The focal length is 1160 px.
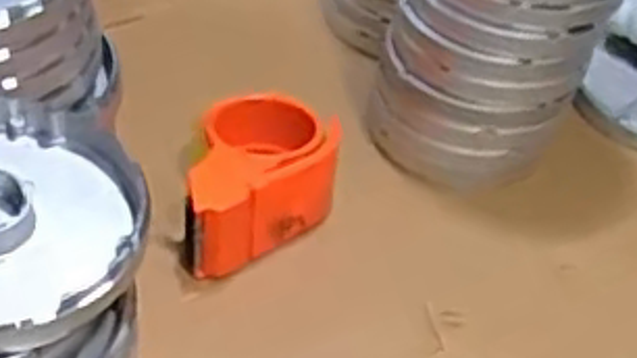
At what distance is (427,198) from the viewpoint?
31.99 inches

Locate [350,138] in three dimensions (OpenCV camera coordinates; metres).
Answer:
(0.023, -0.029, 0.834)

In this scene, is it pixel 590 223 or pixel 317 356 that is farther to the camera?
pixel 590 223

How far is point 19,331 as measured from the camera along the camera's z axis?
43.6 cm

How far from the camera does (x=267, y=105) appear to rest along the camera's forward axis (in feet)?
2.544

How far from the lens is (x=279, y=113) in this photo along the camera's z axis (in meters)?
0.769

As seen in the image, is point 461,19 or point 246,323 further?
point 461,19

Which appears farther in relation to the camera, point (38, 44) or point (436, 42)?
point (436, 42)

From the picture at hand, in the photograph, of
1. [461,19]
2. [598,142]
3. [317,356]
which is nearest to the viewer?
[317,356]

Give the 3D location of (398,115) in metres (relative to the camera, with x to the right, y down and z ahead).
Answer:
(0.056, -0.044, 0.816)

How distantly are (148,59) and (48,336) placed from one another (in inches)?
19.62

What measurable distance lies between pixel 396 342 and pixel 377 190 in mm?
140

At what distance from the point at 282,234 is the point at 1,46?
0.854 ft

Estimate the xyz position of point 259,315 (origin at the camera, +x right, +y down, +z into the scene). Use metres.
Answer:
(-0.036, 0.082, 0.698)

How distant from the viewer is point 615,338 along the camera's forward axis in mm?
740

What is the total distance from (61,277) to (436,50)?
0.386m

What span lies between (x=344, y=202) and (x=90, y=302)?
0.350 m

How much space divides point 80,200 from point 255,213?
0.224m

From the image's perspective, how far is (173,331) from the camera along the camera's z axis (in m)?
0.675

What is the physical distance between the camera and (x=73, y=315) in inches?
17.69

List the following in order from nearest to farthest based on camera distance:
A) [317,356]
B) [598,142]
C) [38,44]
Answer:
[38,44] < [317,356] < [598,142]

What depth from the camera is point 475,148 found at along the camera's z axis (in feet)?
2.637

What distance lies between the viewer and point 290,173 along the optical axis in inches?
28.59
